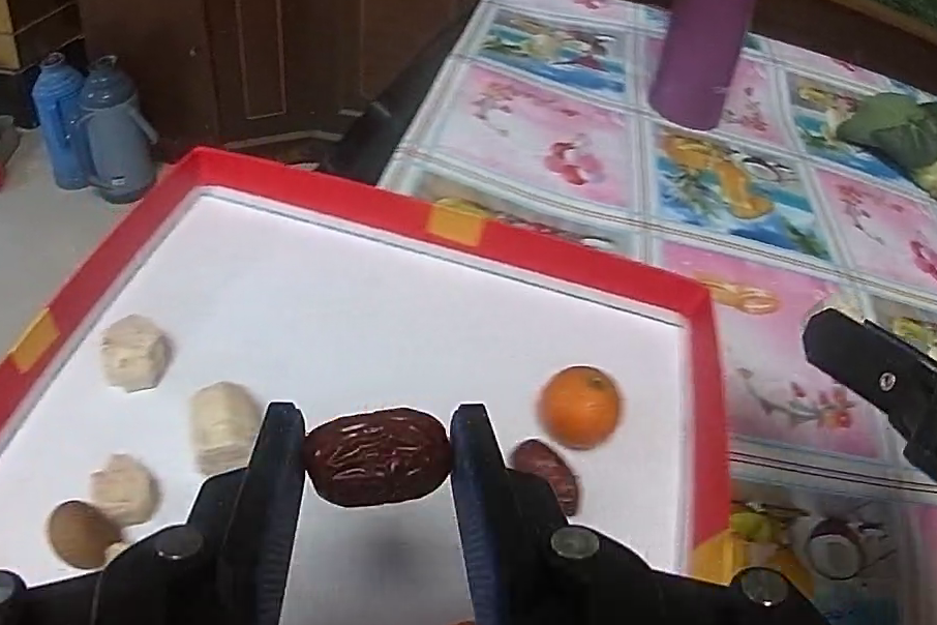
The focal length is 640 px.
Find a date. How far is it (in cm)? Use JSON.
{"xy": [378, 456], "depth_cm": 11.3}
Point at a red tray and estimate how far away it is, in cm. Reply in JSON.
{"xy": [691, 384], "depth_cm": 25.5}
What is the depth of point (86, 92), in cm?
143.4
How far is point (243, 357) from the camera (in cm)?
25.4
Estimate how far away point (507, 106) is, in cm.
44.0
